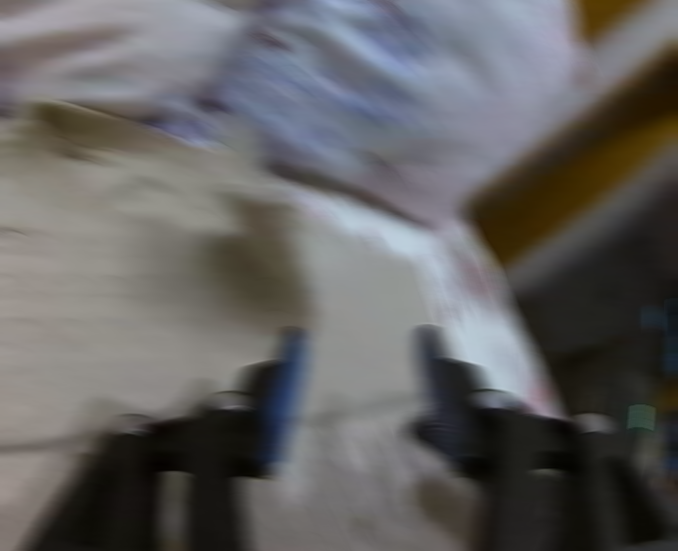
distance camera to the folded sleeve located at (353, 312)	267 millimeters.
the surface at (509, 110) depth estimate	329 millimeters.
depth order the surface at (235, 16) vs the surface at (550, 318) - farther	The surface at (550, 318).
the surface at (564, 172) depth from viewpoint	1441 millimeters.
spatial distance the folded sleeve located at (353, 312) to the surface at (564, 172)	1733 millimeters.
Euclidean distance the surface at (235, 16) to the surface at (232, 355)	214 millimeters.
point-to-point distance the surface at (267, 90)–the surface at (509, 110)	276 millimeters.
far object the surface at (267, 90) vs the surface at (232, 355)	The surface at (267, 90).
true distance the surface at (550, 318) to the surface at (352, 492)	3350 millimeters.
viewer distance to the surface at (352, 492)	174 millimeters.
